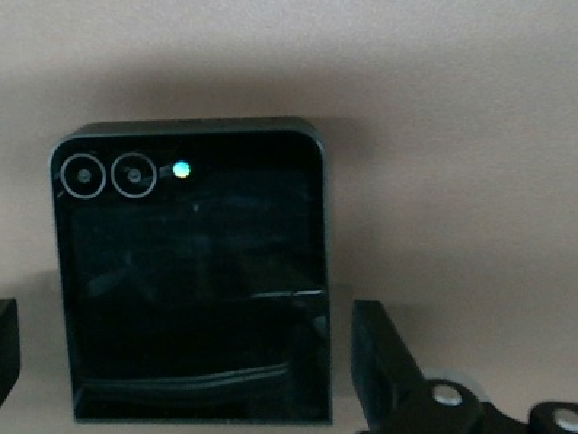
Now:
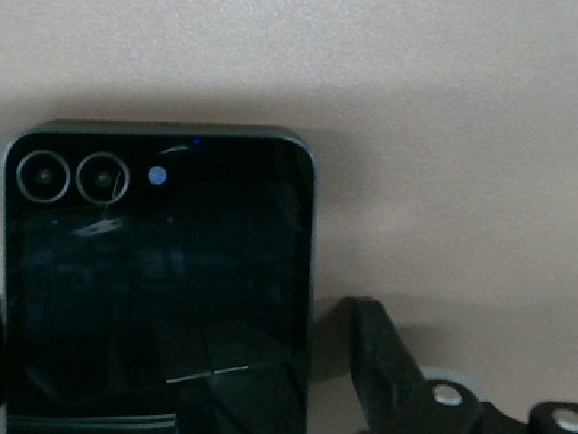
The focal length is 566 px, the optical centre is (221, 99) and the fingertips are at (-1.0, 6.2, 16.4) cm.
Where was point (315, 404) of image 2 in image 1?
[338, 364]
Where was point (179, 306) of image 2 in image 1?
[207, 280]
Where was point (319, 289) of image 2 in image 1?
[335, 258]
